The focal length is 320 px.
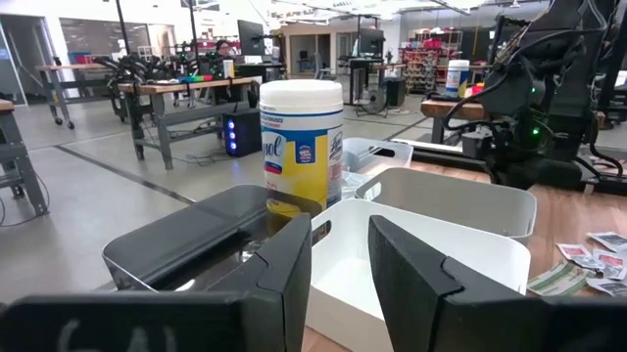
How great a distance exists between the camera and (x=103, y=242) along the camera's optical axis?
1.91 metres

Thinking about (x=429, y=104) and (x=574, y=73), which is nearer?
(x=574, y=73)

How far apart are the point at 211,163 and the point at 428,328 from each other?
3414 mm

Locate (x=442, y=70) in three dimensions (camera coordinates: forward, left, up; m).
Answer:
(5.064, -2.032, 1.742)

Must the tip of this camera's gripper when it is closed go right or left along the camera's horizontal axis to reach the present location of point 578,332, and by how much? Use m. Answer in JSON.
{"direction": "right", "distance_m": 0.020}

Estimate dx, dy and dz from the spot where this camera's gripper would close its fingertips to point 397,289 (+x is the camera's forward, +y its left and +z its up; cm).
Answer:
(-3.0, -1.1, -0.9)

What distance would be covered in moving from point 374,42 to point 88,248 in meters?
4.92

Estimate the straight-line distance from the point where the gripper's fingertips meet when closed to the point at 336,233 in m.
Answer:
0.27

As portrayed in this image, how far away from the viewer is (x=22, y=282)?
1566mm

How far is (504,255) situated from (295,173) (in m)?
0.24

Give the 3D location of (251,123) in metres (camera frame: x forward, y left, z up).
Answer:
(3.511, 0.709, 0.617)

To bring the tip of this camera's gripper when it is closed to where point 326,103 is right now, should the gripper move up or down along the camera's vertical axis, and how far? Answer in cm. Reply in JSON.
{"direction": "up", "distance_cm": 10.9}

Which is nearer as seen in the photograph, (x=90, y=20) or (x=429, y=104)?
(x=429, y=104)

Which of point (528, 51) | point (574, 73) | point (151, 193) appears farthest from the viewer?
point (151, 193)

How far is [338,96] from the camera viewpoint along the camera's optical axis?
0.39 metres

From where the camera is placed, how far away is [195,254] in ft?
1.25

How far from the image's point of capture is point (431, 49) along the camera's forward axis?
4981mm

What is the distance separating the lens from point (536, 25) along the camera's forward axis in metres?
0.45

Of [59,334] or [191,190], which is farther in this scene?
[191,190]

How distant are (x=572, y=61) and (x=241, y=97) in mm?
3522

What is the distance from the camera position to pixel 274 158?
0.39m

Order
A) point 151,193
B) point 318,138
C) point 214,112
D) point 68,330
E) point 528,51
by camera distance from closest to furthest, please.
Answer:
1. point 68,330
2. point 318,138
3. point 528,51
4. point 151,193
5. point 214,112

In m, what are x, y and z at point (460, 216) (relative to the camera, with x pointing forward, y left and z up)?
(0.457, -0.210, -0.054)

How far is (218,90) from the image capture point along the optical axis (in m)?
3.59

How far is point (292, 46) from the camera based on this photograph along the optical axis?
17.204ft

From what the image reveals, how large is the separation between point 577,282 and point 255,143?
135.41 inches

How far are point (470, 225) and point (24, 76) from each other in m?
6.97
